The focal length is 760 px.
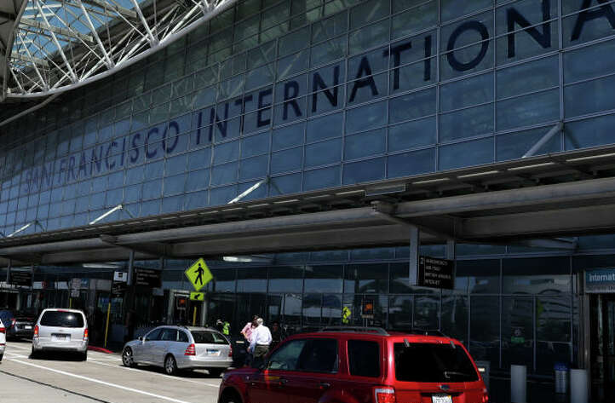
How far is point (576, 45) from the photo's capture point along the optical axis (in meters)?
21.9

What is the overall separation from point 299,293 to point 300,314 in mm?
903

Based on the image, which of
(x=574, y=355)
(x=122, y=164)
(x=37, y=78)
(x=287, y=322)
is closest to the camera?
(x=574, y=355)

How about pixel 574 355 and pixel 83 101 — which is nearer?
pixel 574 355

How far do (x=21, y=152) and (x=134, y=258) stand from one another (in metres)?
29.2

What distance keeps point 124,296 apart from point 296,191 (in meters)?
14.7

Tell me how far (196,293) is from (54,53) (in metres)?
31.3

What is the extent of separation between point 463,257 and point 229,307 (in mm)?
14473

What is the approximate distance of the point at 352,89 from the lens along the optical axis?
94.4 feet

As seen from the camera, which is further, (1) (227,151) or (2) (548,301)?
(1) (227,151)

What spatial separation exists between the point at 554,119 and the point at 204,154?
61.4ft

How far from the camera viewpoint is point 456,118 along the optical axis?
24.7m

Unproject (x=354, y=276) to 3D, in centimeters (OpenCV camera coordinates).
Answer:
(187, 297, 3040)

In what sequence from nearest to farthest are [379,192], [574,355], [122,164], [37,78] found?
[379,192]
[574,355]
[122,164]
[37,78]

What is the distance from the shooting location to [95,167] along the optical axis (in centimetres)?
4600

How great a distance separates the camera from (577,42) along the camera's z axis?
2195 centimetres

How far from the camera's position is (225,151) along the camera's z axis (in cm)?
3487

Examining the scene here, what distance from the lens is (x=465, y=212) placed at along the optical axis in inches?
759

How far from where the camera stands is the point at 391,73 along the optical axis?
89.5ft

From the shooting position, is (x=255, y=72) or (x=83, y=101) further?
(x=83, y=101)

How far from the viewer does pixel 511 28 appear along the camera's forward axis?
936 inches

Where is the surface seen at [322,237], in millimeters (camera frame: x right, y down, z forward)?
(465, 1127, 24103)

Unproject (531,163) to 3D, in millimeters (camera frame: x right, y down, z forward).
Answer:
(4431, -768, 15165)
